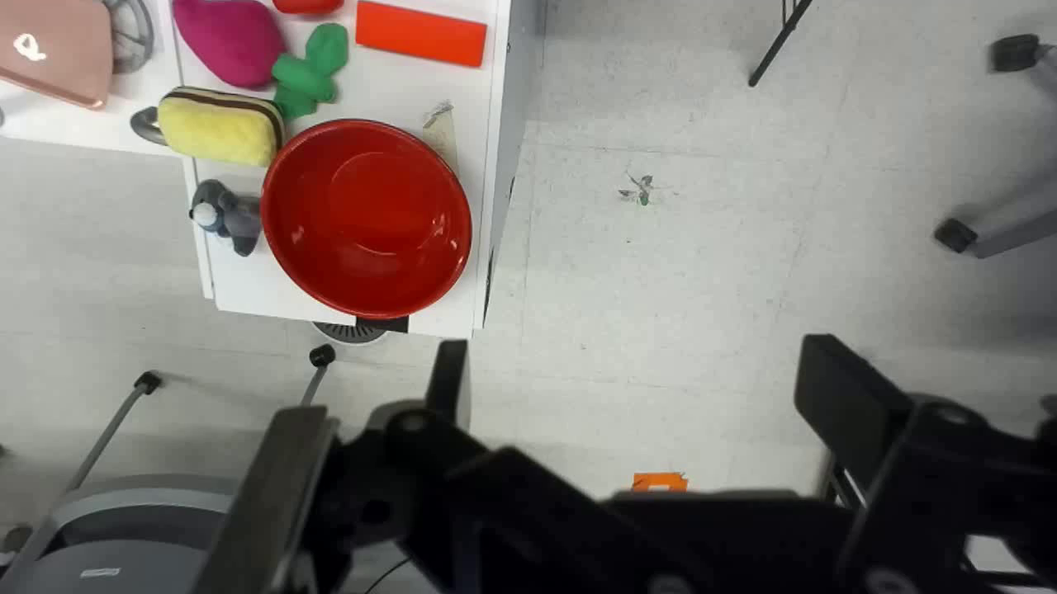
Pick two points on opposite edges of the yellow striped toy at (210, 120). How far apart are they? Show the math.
Real span ~ 5.0 cm
Edge pixels: (204, 159), (215, 91)
Apparent span = sqrt((215 - 204)**2 + (159 - 91)**2) = 69 px
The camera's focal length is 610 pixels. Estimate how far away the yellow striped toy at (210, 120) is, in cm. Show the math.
Distance = focal length * real span / apparent span = 610 * 5.0 / 69 = 44.2 cm
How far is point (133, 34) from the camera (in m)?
0.814
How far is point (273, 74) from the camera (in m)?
0.433
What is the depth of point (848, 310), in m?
1.422
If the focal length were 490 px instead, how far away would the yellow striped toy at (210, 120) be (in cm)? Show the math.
Distance = focal length * real span / apparent span = 490 * 5.0 / 69 = 35.5 cm
